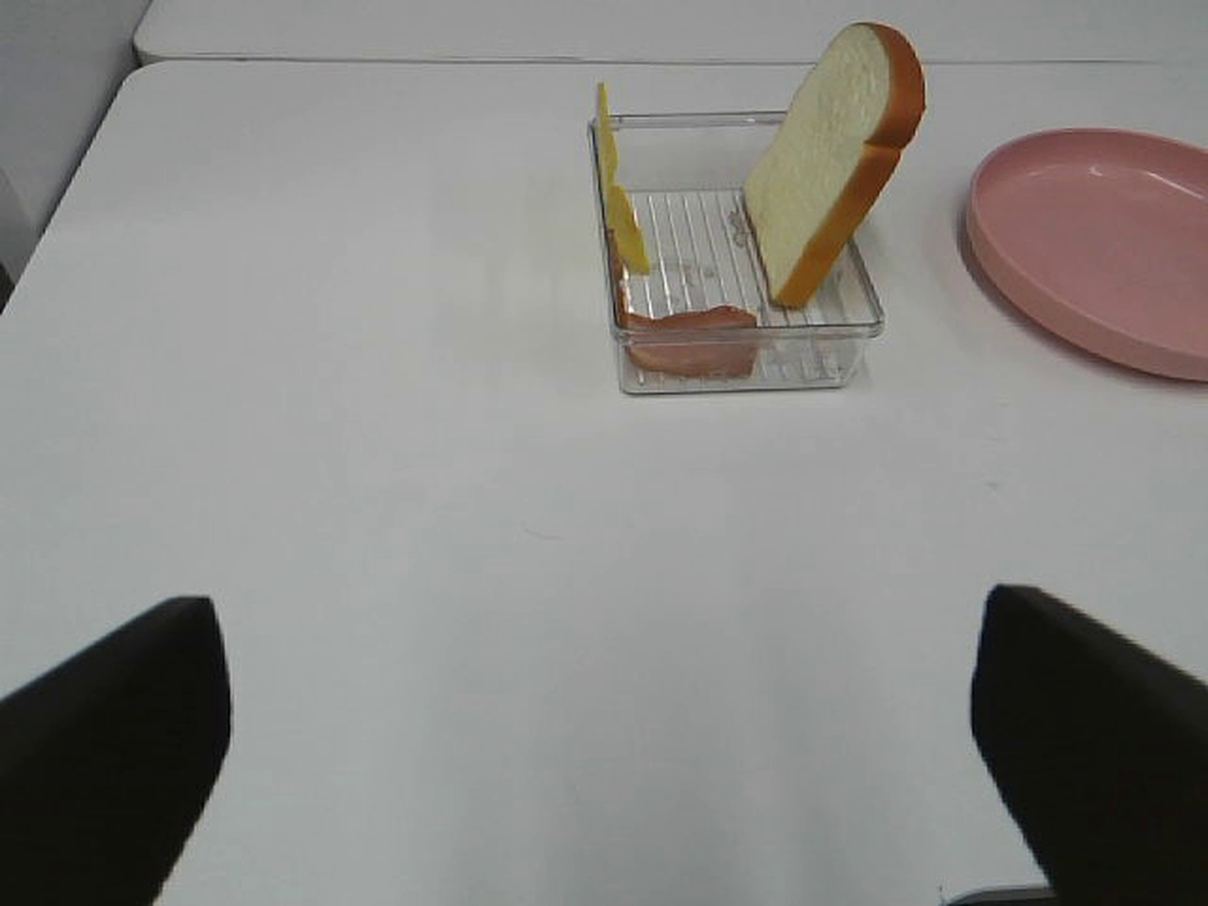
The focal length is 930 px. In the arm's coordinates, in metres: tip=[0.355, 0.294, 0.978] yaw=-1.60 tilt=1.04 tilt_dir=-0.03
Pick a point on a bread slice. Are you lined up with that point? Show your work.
Bread slice: pixel (827, 161)
Where the gripper would land, going straight down: below the picture
Offset right in the picture ≈ 0.123 m
Offset up in the picture ≈ 0.354 m
Picture right, in the arm's axes = (cos(yaw), sin(yaw)) = (cos(-1.60), sin(-1.60)) = (-0.029, -1.000)
Picture up, in the arm's axes = (-sin(yaw), cos(yaw)) = (1.000, -0.029)
Move = offset right × picture right + offset up × picture up = 0.123 × (-0.029, -1.000) + 0.354 × (1.000, -0.029) = (0.350, -0.133) m
New position = tip + move = (0.355, 0.294) + (0.350, -0.133) = (0.705, 0.161) m
Length of the move = √(0.350² + (-0.133)²) = 0.374 m
Lined up (within 0.02 m)? 0.374 ≥ 0.02, so no
